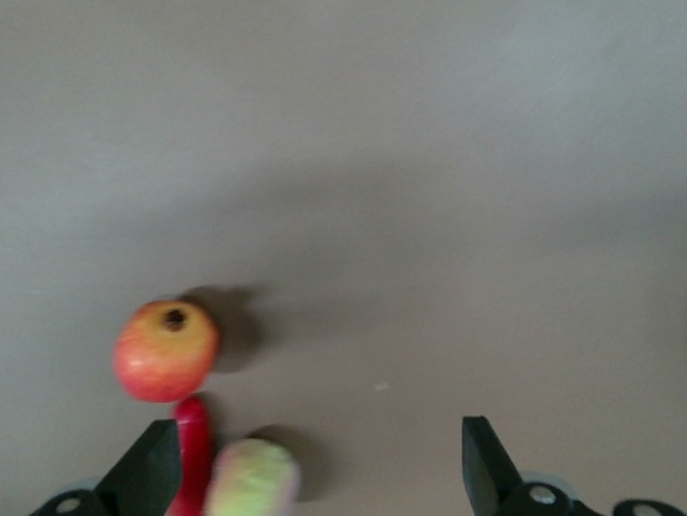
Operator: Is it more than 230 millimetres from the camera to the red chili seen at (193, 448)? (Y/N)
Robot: Y
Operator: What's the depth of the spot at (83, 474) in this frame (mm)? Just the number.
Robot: 487
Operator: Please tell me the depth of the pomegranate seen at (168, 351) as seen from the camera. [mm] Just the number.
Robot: 368
